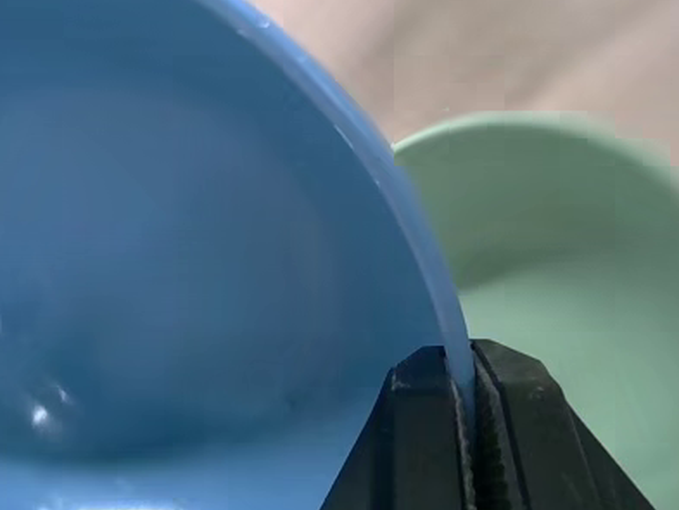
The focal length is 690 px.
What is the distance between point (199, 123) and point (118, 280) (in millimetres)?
44

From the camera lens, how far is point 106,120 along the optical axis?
0.118 m

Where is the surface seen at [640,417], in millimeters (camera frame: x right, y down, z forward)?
(92, 50, 198)

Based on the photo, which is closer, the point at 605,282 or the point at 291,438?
the point at 291,438

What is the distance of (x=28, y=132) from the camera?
12.3 cm

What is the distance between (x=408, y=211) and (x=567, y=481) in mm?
34

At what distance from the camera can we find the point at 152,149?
118mm

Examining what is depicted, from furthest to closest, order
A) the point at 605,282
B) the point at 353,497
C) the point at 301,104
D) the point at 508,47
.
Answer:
the point at 508,47
the point at 605,282
the point at 301,104
the point at 353,497

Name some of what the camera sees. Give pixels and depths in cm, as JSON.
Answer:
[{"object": "green bowl", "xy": [602, 306], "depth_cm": 21.6}]

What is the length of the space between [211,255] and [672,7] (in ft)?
0.678

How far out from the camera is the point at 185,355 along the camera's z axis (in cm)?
14.2

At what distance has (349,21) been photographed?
0.357 metres

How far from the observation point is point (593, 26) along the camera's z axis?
10.36 inches

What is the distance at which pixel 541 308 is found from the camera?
0.757ft

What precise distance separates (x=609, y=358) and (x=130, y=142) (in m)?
0.162

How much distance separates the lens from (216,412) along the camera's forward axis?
0.478 feet

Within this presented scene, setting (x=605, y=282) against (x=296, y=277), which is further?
(x=605, y=282)

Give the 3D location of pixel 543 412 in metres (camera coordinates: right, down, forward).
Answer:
(0.022, 0.017, 0.070)
